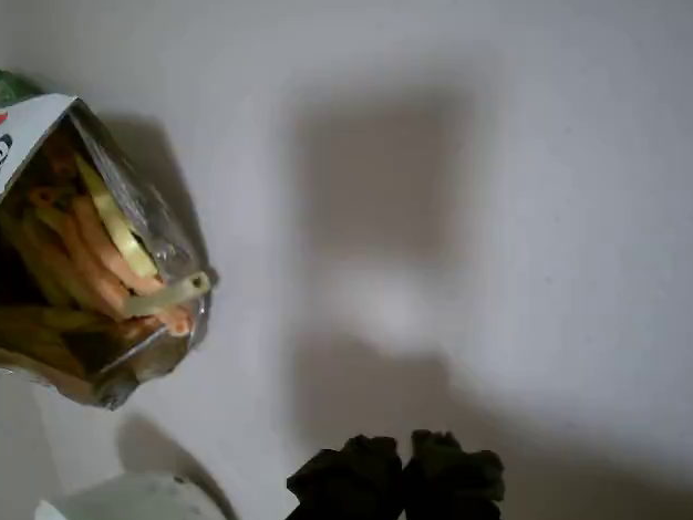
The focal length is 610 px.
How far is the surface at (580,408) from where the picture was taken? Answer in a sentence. The depth is 0.132 metres.
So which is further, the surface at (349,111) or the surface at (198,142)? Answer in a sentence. The more distant is the surface at (198,142).
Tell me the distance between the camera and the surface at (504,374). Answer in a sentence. The depth is 0.142 metres.
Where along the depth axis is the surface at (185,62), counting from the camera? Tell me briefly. Close to 0.180 metres.
